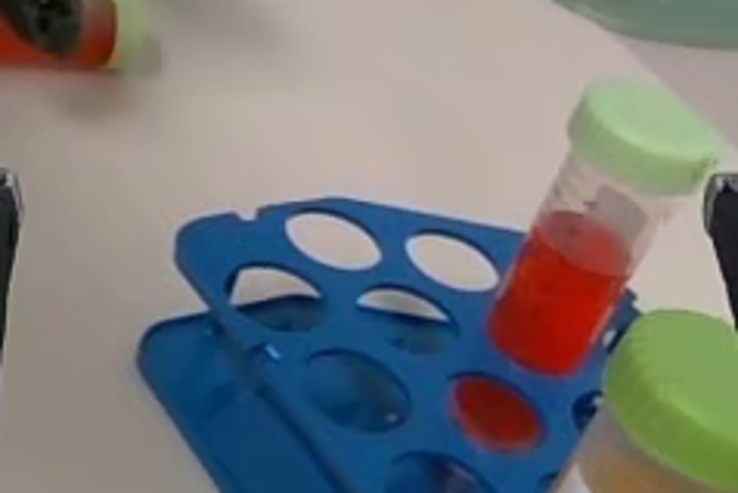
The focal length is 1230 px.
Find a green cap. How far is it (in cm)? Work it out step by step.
Location: (677, 382)
Opposite edges: (661, 310), (698, 480)
Size in the image = √((698 - 661)² + (480 - 310)²) = 174 px
Actual size ≈ 3.0 cm
Depth = focal length · actual size / size in the image = 1230 · 3.0 / 174 = 21.2 cm
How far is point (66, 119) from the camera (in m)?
0.43
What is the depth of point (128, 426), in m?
0.33
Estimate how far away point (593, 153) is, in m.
0.29
